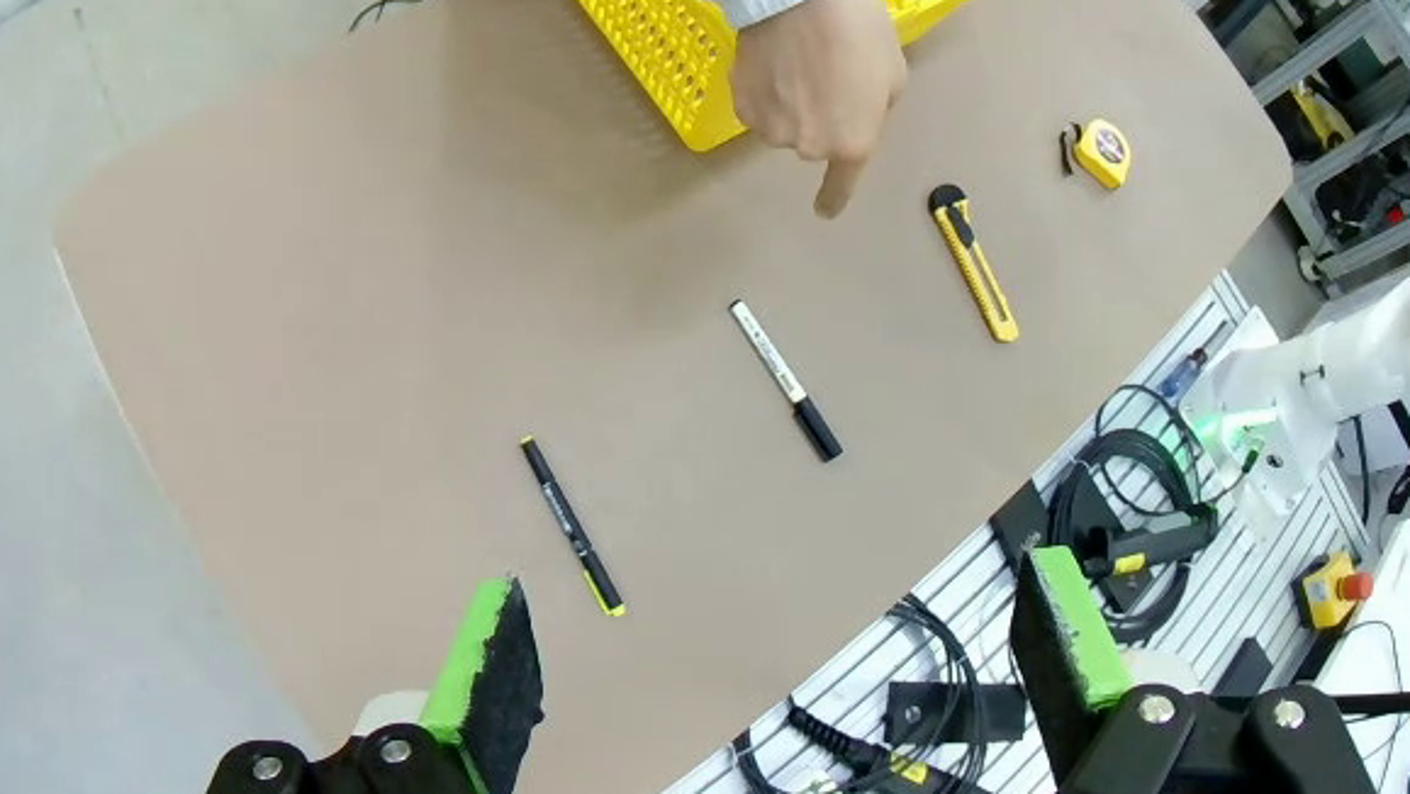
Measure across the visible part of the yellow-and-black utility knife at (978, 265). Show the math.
Real span ≈ 14.3 cm
Opposite edges: (940, 189), (1015, 339)
Span in pixels = √((1015 − 940)² + (339 − 189)²) = 168 px
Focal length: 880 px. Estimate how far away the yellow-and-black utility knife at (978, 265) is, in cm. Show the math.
Distance from the camera = focal length × real span ÷ span in pixels = 880 × 14.3 ÷ 168 = 74.9 cm
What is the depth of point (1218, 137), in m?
0.89
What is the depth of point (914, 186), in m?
0.74
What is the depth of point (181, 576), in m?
1.22
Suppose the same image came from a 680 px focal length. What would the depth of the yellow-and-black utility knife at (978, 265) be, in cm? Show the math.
Distance from the camera = focal length × real span ÷ span in pixels = 680 × 14.3 ÷ 168 = 57.9 cm
